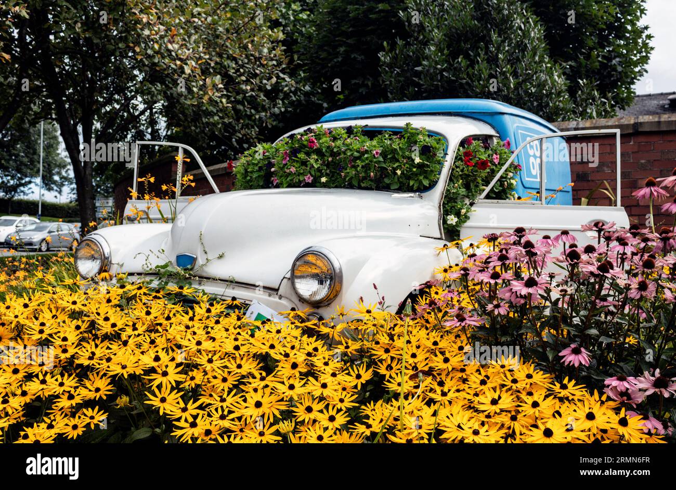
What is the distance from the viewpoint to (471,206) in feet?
11.9

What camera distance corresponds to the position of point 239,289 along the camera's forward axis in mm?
3090

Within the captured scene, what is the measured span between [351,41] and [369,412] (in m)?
10.0

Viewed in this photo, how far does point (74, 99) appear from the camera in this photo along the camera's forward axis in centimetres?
1108

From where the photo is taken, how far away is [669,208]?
208 cm

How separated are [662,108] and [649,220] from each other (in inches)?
852

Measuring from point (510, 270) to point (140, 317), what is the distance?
5.31ft

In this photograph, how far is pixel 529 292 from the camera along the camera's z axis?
1.88 m

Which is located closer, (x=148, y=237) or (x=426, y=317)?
(x=426, y=317)

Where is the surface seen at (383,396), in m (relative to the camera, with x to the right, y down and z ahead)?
(0.17, 0.57, 2.09)

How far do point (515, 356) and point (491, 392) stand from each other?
1.55ft

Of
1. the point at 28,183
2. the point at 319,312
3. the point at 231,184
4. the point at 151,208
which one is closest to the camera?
the point at 319,312

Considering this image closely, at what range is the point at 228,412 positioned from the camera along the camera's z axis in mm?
1756

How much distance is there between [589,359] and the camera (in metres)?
1.95

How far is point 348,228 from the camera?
10.7 feet

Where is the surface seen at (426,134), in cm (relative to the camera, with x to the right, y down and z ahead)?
(59, -74, 372)

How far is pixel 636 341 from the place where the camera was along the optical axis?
2074mm

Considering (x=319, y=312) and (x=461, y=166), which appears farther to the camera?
(x=461, y=166)

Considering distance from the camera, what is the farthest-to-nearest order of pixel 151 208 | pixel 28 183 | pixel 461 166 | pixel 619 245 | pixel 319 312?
pixel 28 183, pixel 151 208, pixel 461 166, pixel 319 312, pixel 619 245

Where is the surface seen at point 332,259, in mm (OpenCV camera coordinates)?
(-29, 71, 2674)

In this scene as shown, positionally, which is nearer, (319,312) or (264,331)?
(264,331)

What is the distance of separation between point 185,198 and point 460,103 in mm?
2666

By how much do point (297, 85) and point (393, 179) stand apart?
28.0 ft
